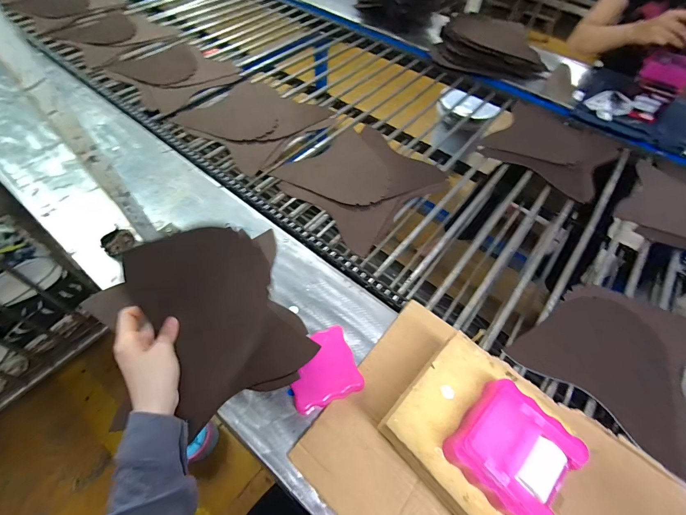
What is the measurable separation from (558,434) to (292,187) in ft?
2.06

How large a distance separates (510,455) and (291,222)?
52.5 cm

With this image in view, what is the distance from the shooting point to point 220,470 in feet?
3.32

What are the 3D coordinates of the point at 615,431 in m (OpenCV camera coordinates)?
(0.404, 0.257, 0.477)

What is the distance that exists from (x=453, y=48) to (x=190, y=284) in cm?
109.2

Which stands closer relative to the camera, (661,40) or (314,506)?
(314,506)

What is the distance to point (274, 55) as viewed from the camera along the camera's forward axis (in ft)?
3.49

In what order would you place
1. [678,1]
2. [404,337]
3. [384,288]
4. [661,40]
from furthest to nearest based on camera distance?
[678,1] > [661,40] > [384,288] > [404,337]

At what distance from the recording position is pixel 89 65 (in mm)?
945

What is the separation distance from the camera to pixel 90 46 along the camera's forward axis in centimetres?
100.4

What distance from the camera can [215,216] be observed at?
0.66 m

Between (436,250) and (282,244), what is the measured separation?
0.31 metres

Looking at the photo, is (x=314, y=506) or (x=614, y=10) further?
(x=614, y=10)

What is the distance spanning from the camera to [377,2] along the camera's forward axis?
1.20 metres

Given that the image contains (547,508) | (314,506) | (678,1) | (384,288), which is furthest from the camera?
(678,1)

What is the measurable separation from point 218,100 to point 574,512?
3.718 feet

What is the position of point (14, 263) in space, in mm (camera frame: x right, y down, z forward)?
(-777, 14, 763)

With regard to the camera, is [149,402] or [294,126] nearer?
[149,402]

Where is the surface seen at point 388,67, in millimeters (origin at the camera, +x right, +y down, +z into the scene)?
(155, -643, 1090)

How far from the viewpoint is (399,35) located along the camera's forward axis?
112.1 centimetres

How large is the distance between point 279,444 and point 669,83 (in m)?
1.22

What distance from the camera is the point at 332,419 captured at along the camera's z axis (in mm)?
463

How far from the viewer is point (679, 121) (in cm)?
89.4
